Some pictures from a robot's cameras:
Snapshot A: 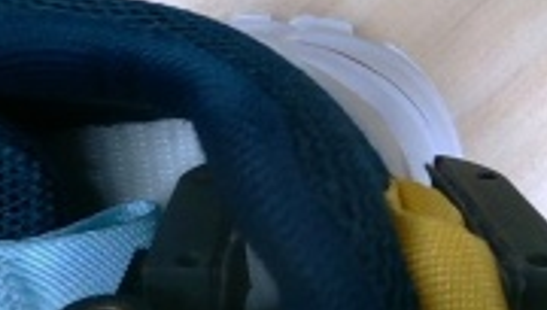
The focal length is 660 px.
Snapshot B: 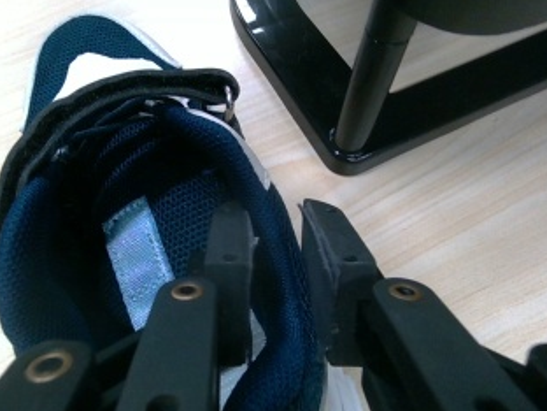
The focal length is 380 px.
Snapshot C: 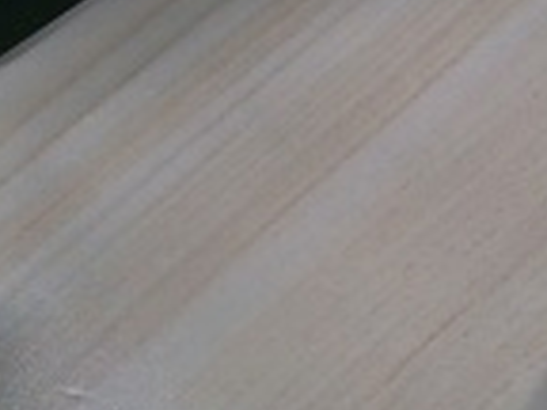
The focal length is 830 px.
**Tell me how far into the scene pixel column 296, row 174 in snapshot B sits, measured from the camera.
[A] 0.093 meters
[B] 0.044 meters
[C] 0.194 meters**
[C]

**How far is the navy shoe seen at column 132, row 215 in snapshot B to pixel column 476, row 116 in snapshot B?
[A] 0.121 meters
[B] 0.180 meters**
[B]

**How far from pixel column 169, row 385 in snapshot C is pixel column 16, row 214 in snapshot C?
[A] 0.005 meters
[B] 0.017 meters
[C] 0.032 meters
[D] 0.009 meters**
[C]

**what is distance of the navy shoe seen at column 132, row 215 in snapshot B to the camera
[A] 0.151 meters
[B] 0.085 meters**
[A]

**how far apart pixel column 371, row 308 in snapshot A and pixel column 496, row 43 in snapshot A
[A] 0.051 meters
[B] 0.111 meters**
[B]

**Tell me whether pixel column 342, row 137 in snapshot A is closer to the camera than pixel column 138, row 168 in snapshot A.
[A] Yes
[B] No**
[A]

